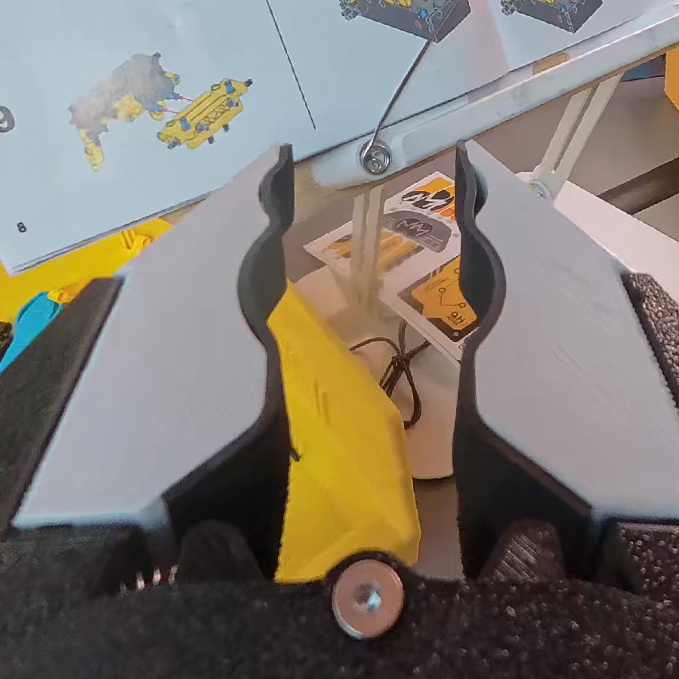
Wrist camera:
Operator: How far is pixel 587,601 from me, looking through this camera?
A. 5.7 cm B. 4.0 cm
Robot: A
Operator: Find the depth of pixel 198,407.
A. 7.8 cm B. 4.4 cm C. 24.7 cm D. 13.9 cm
Robot: A
Operator: depth of the white stand seen at 563,69
A. 74.6 cm B. 38.8 cm C. 20.2 cm
Robot: C
